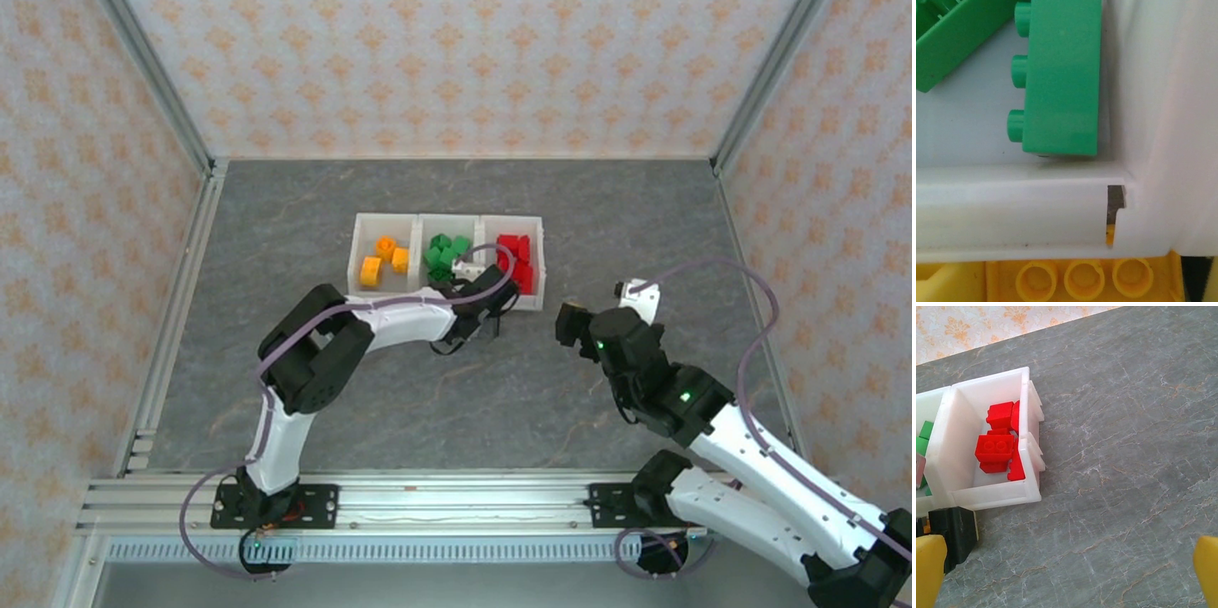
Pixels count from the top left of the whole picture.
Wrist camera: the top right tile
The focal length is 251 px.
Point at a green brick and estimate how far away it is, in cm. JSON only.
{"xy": [1061, 73], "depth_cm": 6.7}
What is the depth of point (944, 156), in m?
0.094
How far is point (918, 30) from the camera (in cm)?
7.6
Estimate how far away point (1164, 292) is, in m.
0.078
